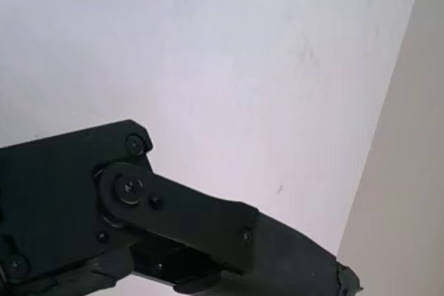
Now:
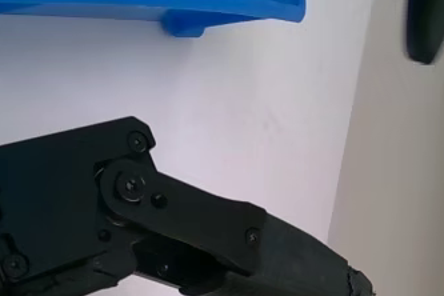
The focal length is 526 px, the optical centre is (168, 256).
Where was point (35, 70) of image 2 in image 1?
out of view
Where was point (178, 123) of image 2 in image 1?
[204, 44]
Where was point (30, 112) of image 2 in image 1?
[45, 18]
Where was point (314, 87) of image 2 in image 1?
[357, 17]
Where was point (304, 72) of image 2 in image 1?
[348, 0]
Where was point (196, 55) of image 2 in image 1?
out of view
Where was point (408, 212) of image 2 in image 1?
out of view
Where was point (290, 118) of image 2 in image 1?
[327, 49]
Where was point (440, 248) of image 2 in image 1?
out of view
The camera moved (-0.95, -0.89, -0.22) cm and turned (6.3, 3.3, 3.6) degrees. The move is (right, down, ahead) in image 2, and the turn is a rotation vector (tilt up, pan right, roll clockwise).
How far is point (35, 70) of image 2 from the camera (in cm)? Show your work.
Match in image 1: out of view, so can't triangulate
Depth ≈ 22.4 cm
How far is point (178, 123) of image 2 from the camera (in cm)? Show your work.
Match in image 1: (204, 44)
Lens distortion: small
Corrected for the turn = (204, 44) rotated by (-6.3, -3.3, -3.6) degrees = (162, 108)
Parallax in x = 162 - 178 = -16 px
Pixels from centre = 162 - 168 = -6 px
Depth = (focal length * move right - pixels from centre * move ahead) / parallax = (526 * (-0.95) - (-6) * (-0.22)) / (-16) = (-499.7 - 1.32) / (-16) = -501.02 / (-16) = 31.3 cm
